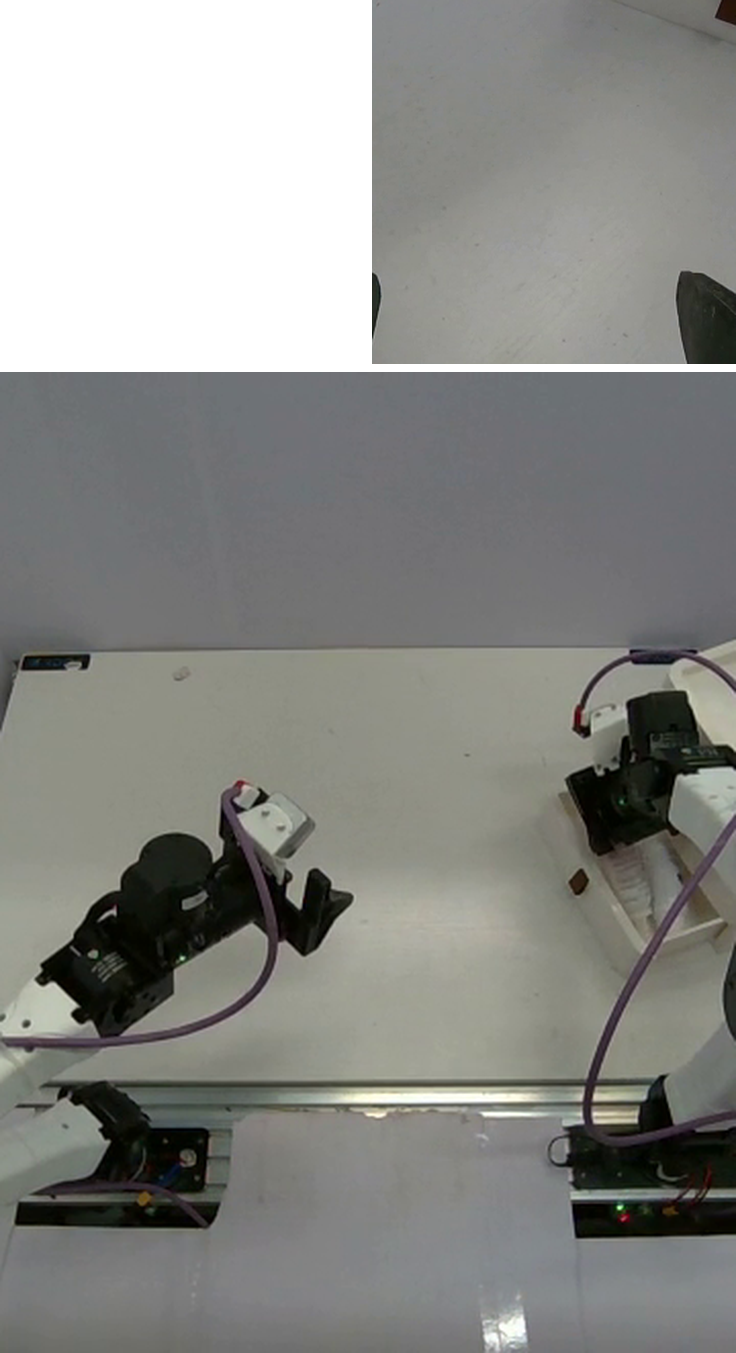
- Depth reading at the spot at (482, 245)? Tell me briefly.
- Approximately 39.2cm.
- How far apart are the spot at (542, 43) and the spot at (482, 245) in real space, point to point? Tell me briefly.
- Just about 18.9cm.
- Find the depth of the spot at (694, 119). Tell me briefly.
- About 44.6cm from the camera.
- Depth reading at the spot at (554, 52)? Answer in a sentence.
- The camera is 47.5cm from the spot at (554, 52).
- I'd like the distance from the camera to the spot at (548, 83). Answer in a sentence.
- That's 46.0cm.
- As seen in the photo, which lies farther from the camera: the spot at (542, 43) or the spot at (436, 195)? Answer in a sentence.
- It's the spot at (542, 43).
